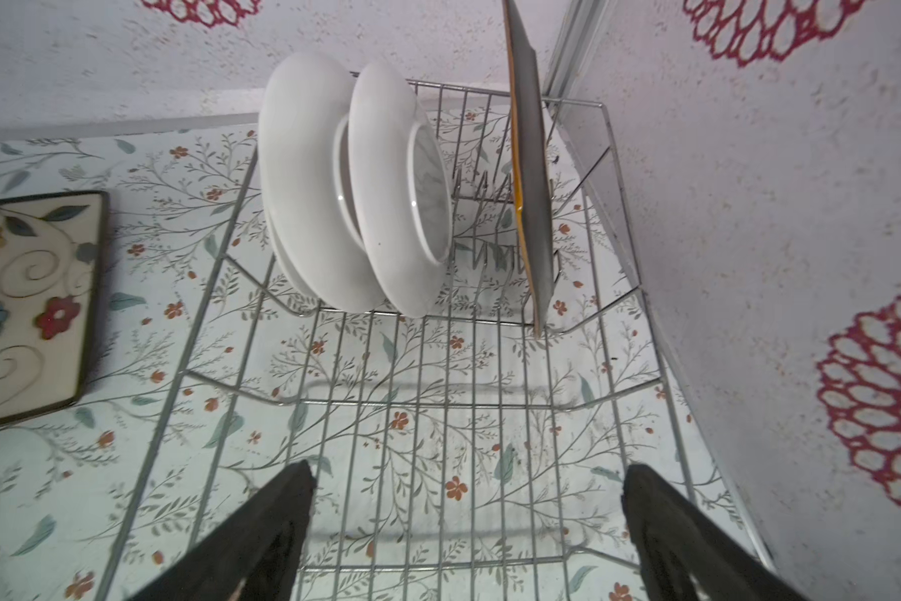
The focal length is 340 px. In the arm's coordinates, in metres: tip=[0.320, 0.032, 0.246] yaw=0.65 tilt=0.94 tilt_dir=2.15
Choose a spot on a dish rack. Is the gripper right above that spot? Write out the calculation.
Dish rack: at (495, 311)
Where the gripper would land: (441, 477)
Gap right in the picture ≈ 0.055 m
Gap up in the picture ≈ 0.154 m
Picture right, in the arm's axes = (cos(yaw), sin(yaw)) = (cos(0.65), sin(0.65)) = (0.796, 0.605)
Picture up, in the arm's axes = (-sin(yaw), cos(yaw)) = (-0.605, 0.796)
Move = gap right × picture right + gap up × picture up = 0.055 × (0.796, 0.605) + 0.154 × (-0.605, 0.796) = (-0.049, 0.156) m
Target = tip + move = (0.320, 0.032) + (-0.049, 0.156) = (0.271, 0.188) m
Distance to move = √((-0.049)² + 0.156²) = 0.164 m
Lined up (within 0.02 m)? 0.164 ≥ 0.02, so no
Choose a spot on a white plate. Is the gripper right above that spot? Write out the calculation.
White plate: at (398, 174)
Where the gripper would land: (441, 477)
Gap right in the picture ≈ -0.040 m
Gap up in the picture ≈ 0.176 m
Picture right, in the arm's axes = (cos(yaw), sin(yaw)) = (cos(0.65), sin(0.65)) = (0.796, 0.605)
Picture up, in the arm's axes = (-sin(yaw), cos(yaw)) = (-0.605, 0.796)
Move = gap right × picture right + gap up × picture up = -0.040 × (0.796, 0.605) + 0.176 × (-0.605, 0.796) = (-0.138, 0.116) m
Target = tip + move = (0.320, 0.032) + (-0.138, 0.116) = (0.182, 0.148) m
Distance to move = √((-0.138)² + 0.116²) = 0.180 m
Lined up (within 0.02 m)? 0.180 ≥ 0.02, so no
